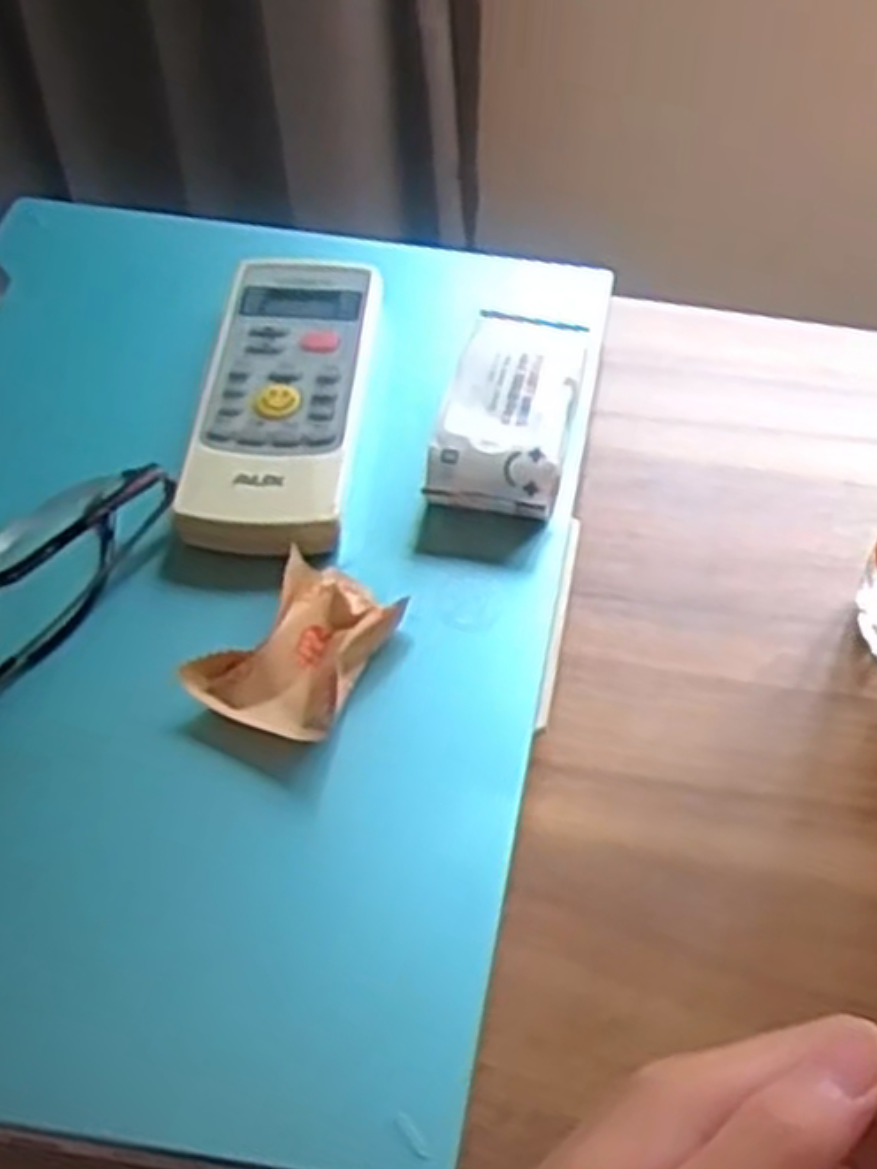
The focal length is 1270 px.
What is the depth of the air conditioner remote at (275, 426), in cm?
45.3
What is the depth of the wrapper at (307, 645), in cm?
39.2
